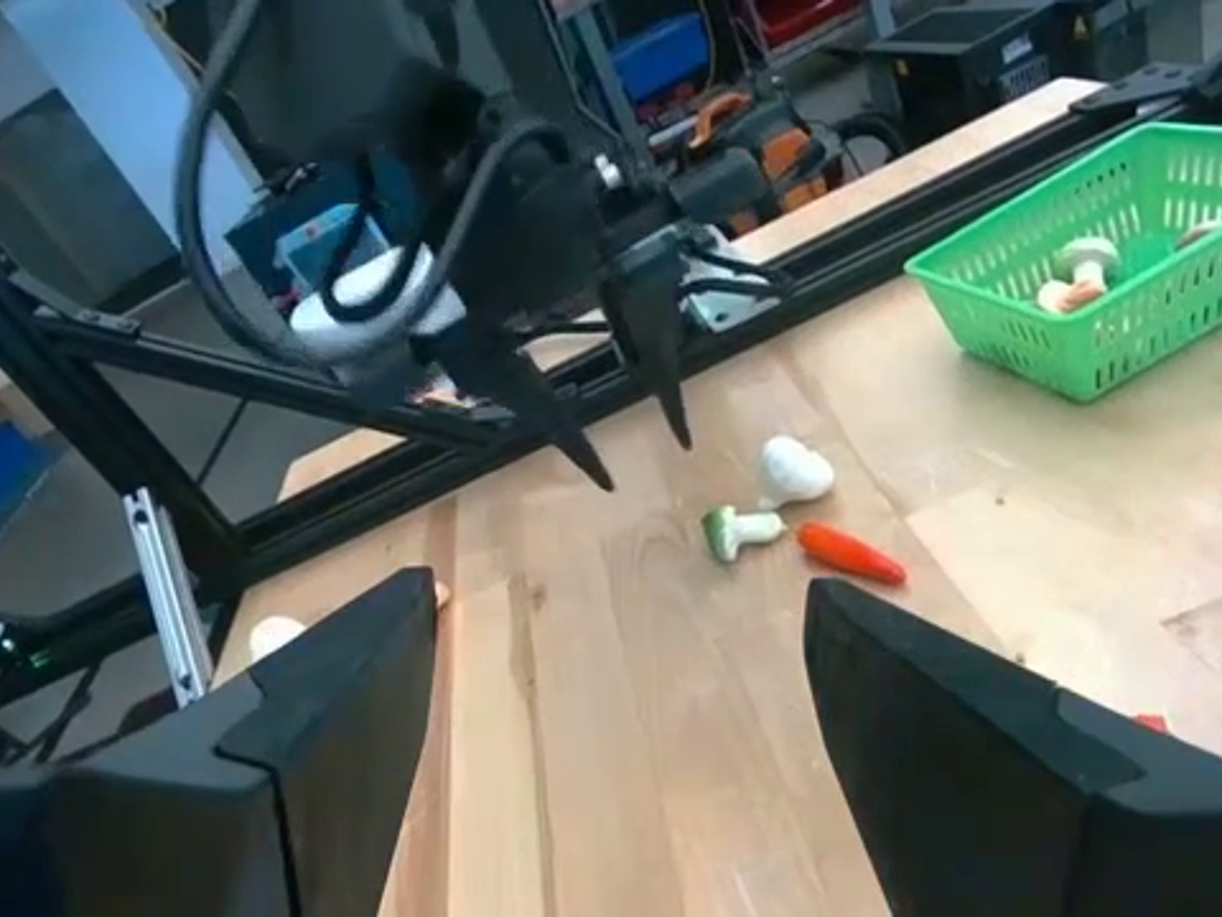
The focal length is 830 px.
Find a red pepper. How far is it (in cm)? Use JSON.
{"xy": [833, 546], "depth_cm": 36.6}
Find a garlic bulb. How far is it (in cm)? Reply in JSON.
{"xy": [798, 475], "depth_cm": 40.0}
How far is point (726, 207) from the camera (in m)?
0.312
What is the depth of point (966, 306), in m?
0.408
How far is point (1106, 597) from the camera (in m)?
0.298
